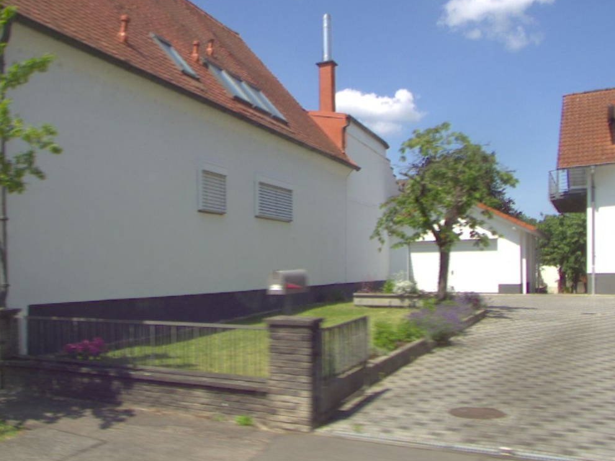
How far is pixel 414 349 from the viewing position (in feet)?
31.1

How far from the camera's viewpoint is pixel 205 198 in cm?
1224

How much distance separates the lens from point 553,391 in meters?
7.30

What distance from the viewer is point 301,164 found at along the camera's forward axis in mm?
17150

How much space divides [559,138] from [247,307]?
1724 centimetres

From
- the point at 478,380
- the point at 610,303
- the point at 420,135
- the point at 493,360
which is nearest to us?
the point at 478,380

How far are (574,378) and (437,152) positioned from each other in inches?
239

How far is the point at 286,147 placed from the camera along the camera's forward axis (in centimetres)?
1604

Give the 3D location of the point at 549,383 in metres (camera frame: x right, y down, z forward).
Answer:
(2.85, 1.78, 7.77)

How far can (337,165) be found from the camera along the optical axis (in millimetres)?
19574

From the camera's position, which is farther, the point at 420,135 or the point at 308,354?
the point at 420,135

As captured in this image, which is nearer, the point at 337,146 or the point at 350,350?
the point at 350,350

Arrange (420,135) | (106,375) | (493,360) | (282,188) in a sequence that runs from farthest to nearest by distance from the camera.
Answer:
(282,188) → (420,135) → (493,360) → (106,375)

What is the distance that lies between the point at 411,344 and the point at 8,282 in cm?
610

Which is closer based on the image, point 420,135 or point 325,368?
point 325,368

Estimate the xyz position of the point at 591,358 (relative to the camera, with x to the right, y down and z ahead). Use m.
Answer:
(4.16, 1.86, 9.78)

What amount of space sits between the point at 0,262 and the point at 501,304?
16337mm

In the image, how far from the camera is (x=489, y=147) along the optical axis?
13.9 meters

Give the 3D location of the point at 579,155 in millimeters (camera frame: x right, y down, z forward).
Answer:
(9857, -2599, 24745)

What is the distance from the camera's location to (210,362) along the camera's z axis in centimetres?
788

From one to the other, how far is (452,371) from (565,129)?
20592 mm

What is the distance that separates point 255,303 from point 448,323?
16.9 ft

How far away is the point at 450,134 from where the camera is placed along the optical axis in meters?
14.4
